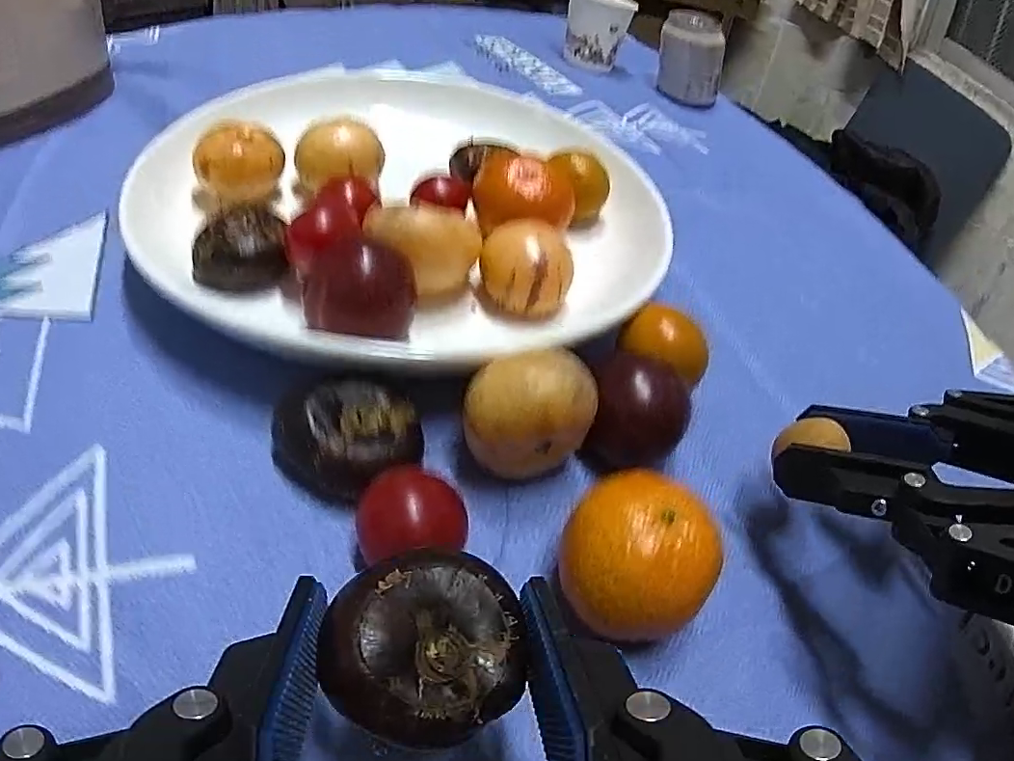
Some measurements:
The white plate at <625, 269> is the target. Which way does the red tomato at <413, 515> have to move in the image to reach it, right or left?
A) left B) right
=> B)
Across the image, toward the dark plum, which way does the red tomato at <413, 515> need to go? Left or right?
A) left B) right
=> B)
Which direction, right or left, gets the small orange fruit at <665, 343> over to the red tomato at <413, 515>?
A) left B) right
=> A)
